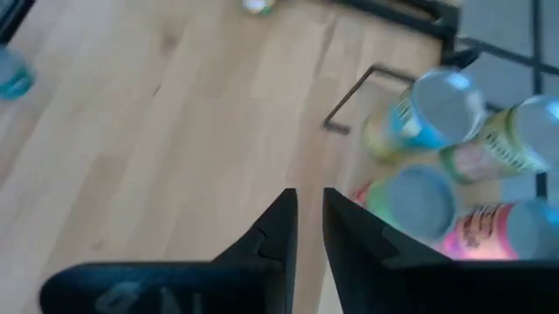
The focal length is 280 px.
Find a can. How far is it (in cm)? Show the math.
Position in the image: (420, 126)
Edge pixels: (414, 83), (431, 148)
Span in the image = √((431 − 414)² + (148 − 83)²) = 67 px
True span ≈ 6.0 cm
Distance = focal length × true span / span in the image = 280 × 6.0 / 67 = 25.1 cm
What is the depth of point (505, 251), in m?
0.241
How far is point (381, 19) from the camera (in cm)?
56.7
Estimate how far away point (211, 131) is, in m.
0.451
